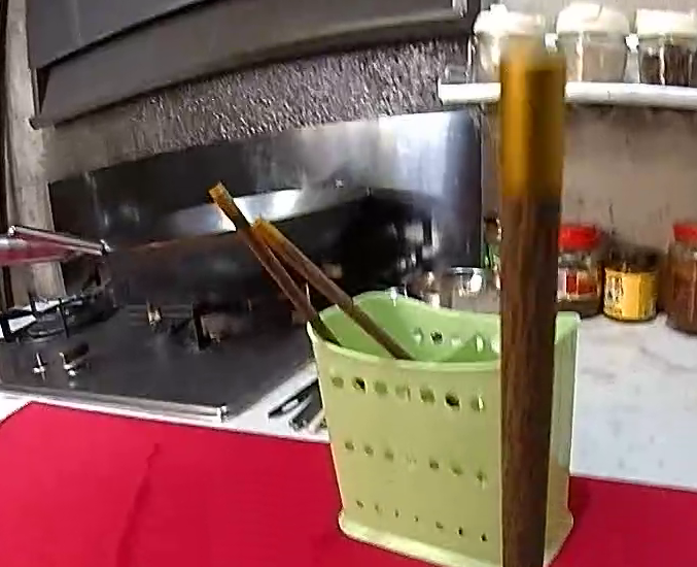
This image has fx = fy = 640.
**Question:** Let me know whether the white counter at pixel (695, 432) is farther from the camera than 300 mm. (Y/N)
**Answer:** Y

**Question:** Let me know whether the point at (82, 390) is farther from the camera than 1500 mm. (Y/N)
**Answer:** N

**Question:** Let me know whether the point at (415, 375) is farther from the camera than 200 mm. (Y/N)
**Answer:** Y

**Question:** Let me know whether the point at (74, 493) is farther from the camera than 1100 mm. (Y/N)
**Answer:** N

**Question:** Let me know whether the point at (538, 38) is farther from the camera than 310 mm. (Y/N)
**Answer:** Y

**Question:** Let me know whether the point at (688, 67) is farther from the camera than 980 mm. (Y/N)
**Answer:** N

